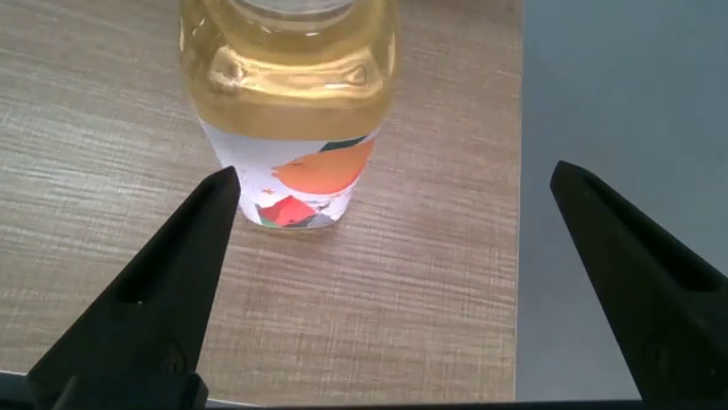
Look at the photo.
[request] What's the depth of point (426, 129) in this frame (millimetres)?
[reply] It's about 262 millimetres away.
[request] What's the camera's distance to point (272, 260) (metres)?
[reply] Approximately 0.224 metres.
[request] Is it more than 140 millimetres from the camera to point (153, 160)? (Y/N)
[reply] Y
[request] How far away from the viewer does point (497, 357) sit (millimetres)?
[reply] The camera is 234 millimetres from point (497, 357).
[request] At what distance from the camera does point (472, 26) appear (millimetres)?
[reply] Maybe 294 millimetres.
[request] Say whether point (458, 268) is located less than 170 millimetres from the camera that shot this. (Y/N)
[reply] N
